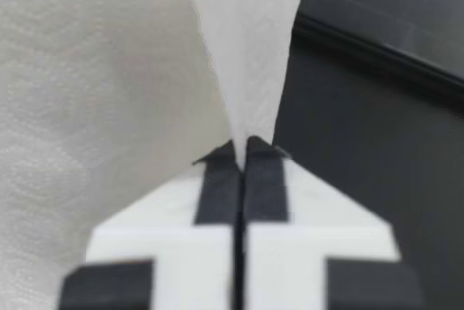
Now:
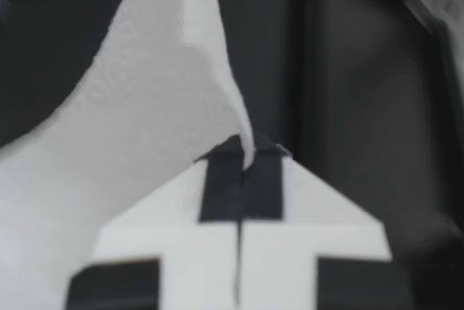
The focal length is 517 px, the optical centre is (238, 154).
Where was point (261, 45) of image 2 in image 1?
out of view
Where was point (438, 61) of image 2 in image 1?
out of view
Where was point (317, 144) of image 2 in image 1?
out of view
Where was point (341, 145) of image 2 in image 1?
out of view
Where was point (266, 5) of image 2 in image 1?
out of view
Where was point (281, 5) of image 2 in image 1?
out of view
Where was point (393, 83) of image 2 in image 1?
out of view
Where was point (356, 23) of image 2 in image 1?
out of view
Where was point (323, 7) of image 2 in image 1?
out of view
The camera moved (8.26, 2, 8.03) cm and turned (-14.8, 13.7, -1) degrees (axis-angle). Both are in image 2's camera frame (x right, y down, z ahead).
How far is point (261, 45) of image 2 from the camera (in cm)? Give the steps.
Match in image 1: out of view, so can't triangulate
Estimated depth: about 44.6 cm
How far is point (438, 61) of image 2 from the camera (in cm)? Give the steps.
Match in image 1: out of view, so can't triangulate
Estimated depth: about 56.6 cm
